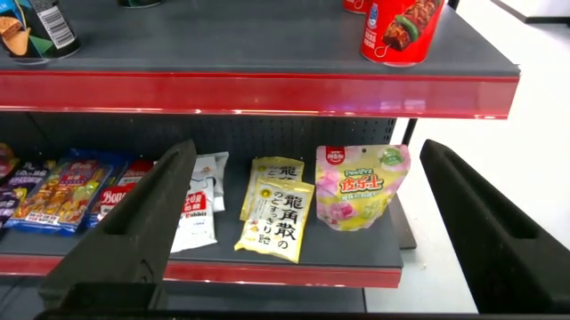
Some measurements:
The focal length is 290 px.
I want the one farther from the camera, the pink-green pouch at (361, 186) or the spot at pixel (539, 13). The farther one is the spot at pixel (539, 13).
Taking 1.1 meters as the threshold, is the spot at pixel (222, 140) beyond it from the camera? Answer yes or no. no
